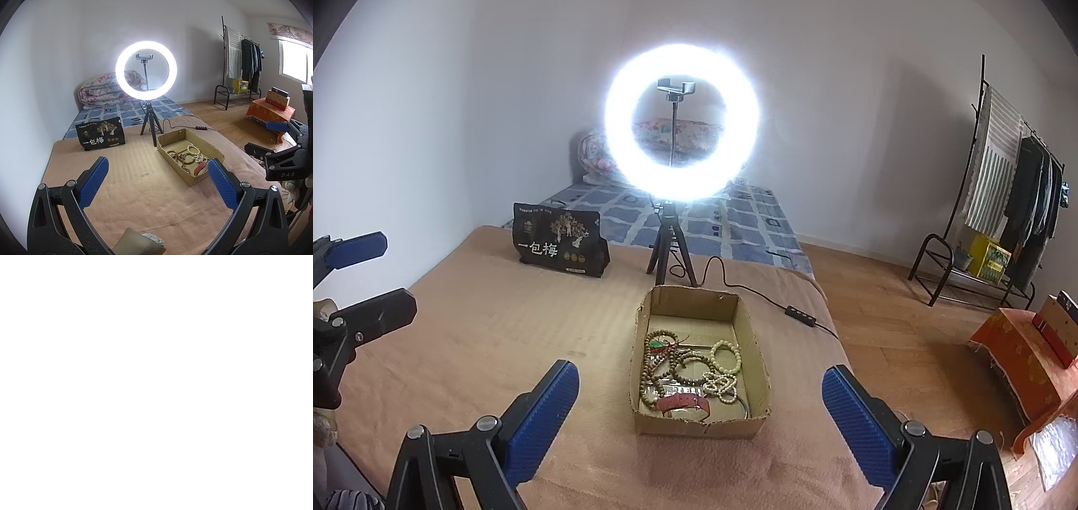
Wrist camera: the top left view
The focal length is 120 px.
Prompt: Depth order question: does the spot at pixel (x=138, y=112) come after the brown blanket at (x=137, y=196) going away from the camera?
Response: Yes.

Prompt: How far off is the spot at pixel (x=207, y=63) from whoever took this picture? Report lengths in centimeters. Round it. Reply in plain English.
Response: The spot at pixel (x=207, y=63) appears at a camera distance of 190 centimeters.

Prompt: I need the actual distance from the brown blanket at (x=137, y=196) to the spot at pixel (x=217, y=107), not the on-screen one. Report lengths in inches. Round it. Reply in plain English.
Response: Between the brown blanket at (x=137, y=196) and the spot at pixel (x=217, y=107), the distance is 79 inches.

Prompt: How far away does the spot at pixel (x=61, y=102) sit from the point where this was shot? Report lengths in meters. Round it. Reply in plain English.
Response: The spot at pixel (x=61, y=102) appears at a camera distance of 0.71 meters.

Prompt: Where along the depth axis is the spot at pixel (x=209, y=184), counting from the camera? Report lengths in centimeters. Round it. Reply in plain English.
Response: The spot at pixel (x=209, y=184) sits 36 centimeters from the camera.

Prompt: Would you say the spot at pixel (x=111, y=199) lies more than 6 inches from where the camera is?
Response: Yes.

